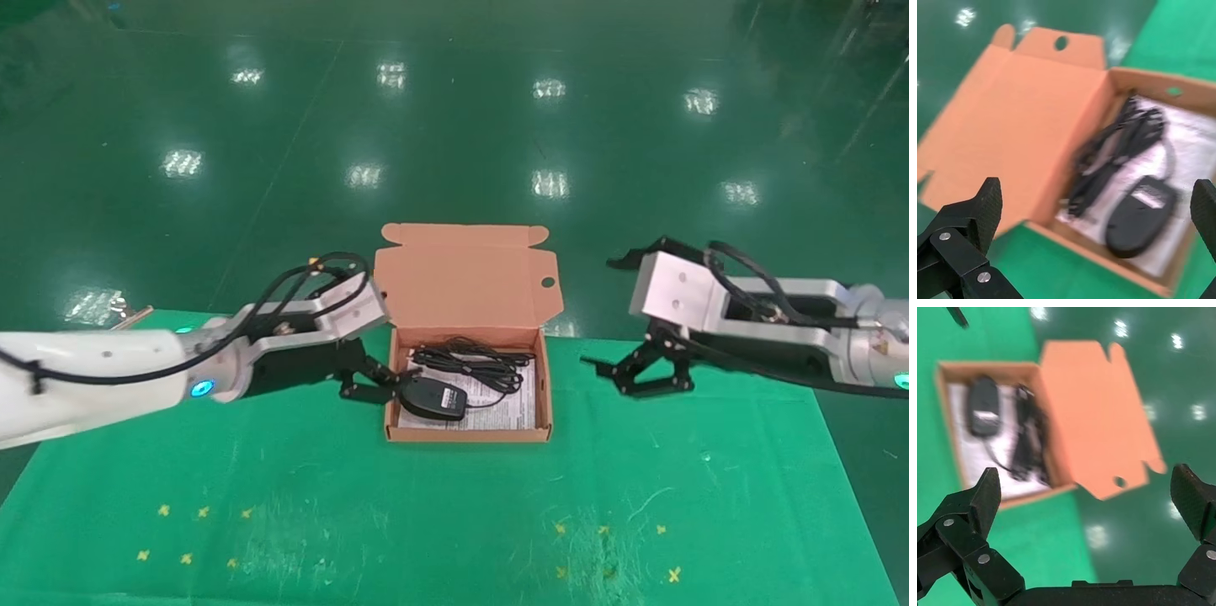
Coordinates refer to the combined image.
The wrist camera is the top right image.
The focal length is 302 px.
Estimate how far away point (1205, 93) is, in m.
0.358
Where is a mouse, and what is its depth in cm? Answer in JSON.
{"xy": [1139, 220], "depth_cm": 34.6}
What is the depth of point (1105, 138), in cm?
40.4
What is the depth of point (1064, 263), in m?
0.368
